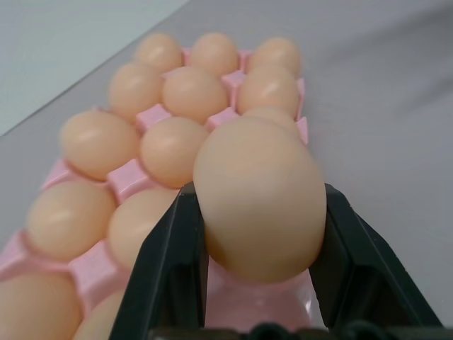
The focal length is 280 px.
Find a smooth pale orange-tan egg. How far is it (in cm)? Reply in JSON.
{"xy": [259, 198], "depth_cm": 6.6}
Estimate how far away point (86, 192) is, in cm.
12.5
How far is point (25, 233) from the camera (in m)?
0.124
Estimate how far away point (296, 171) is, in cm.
7.0
